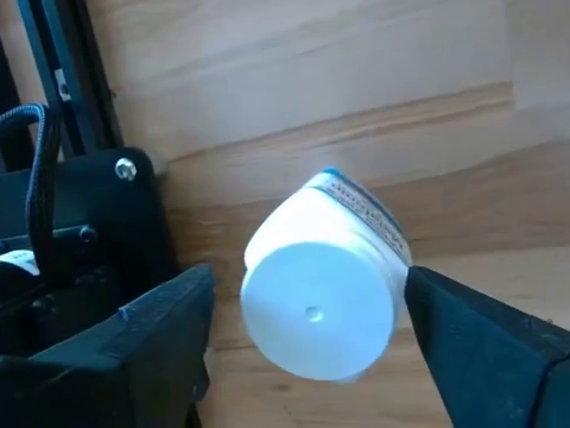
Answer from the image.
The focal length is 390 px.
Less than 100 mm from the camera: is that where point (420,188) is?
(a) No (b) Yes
a
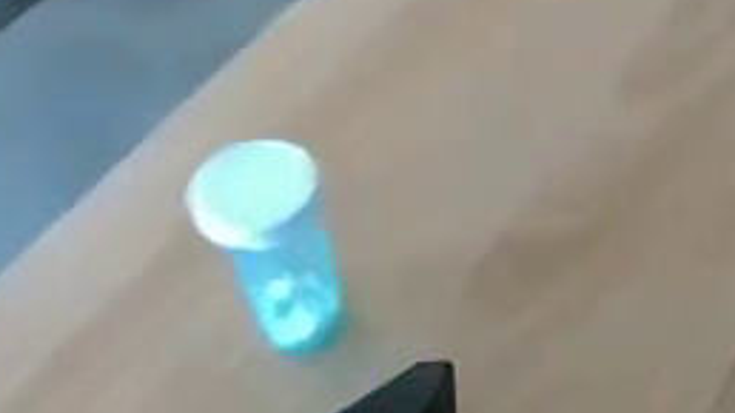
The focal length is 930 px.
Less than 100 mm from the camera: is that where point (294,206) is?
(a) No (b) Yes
a
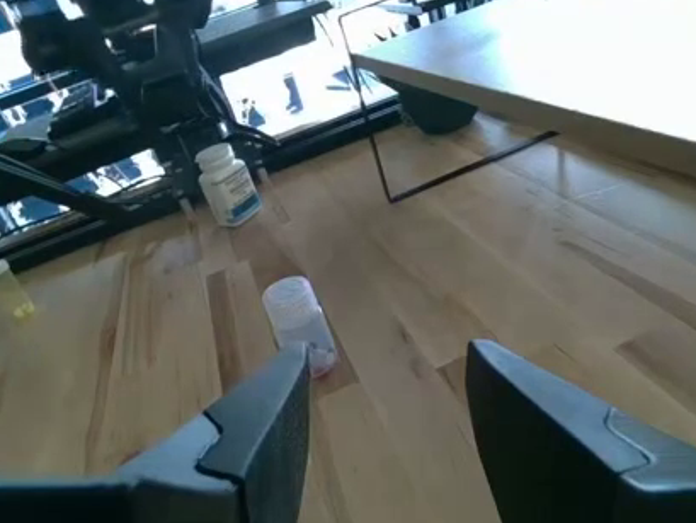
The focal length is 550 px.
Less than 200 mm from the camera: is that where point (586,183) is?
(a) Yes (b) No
b
